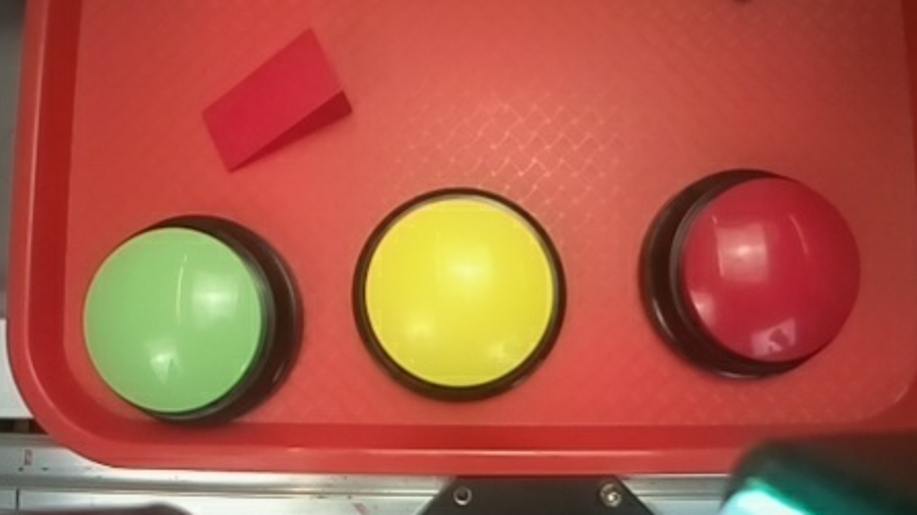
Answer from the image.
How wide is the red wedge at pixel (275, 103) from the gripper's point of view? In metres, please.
For the red wedge at pixel (275, 103), the width is 0.034 metres.
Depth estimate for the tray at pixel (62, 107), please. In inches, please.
The tray at pixel (62, 107) appears at a camera distance of 11.5 inches.
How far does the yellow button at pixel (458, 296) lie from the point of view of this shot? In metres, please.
The depth of the yellow button at pixel (458, 296) is 0.256 metres.
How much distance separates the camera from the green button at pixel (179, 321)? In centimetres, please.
The green button at pixel (179, 321) appears at a camera distance of 25.7 centimetres.
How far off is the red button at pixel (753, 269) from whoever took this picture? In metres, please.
In this image, the depth of the red button at pixel (753, 269) is roughly 0.257 metres.
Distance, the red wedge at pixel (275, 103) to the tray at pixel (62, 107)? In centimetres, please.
The tray at pixel (62, 107) lies at a distance from the red wedge at pixel (275, 103) of about 10.0 centimetres.
